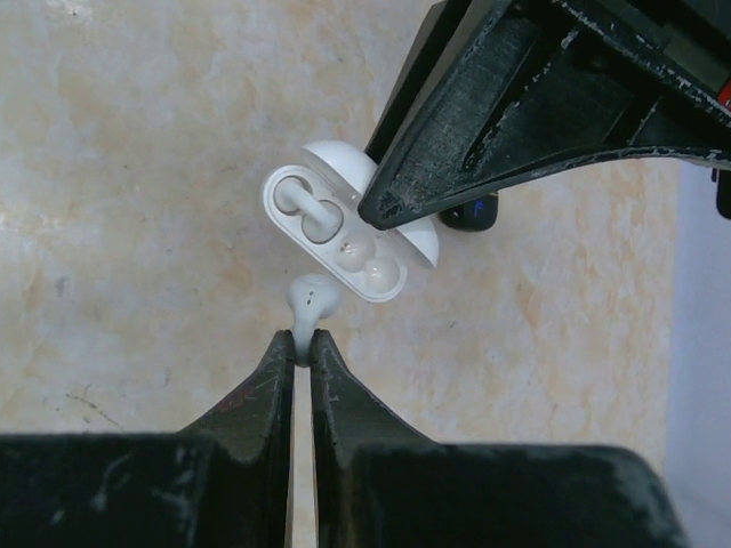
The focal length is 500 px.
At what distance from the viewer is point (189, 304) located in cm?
28.7

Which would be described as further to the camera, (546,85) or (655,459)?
(655,459)

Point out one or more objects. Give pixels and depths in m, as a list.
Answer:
- earbud (314, 301): 0.140 m
- open charging case (337, 223): 0.176 m

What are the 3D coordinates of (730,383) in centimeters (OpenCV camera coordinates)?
(40.1, 12.1, 57.9)

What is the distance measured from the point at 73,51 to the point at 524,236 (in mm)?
370

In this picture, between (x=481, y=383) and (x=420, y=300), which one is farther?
(x=481, y=383)

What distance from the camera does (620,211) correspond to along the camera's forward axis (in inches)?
21.16

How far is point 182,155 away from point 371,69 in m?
0.156

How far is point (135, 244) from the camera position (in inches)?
10.58

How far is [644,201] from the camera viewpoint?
56.4cm

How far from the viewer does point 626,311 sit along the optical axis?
549 millimetres

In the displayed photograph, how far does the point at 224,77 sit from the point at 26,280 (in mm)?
163

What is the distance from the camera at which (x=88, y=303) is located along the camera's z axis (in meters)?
0.255

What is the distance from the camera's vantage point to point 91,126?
255mm

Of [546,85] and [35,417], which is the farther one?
[35,417]

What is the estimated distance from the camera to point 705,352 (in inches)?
23.59

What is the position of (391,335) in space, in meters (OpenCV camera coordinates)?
(0.018, 0.046, 0.373)

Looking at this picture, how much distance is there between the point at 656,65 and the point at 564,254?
362 mm
